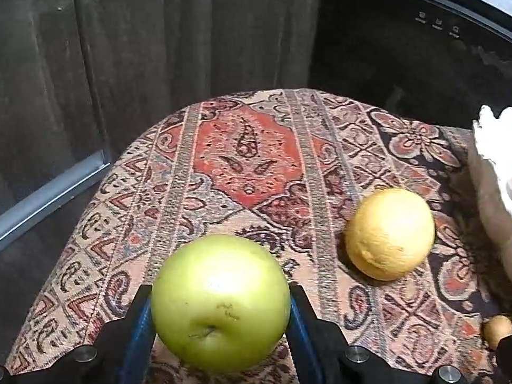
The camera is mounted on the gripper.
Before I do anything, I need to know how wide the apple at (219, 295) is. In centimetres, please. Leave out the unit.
4.4
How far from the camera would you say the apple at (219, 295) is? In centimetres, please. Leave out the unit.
9.0
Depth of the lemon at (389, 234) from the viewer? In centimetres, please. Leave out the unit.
15.9
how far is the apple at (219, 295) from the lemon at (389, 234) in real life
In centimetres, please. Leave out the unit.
11.5
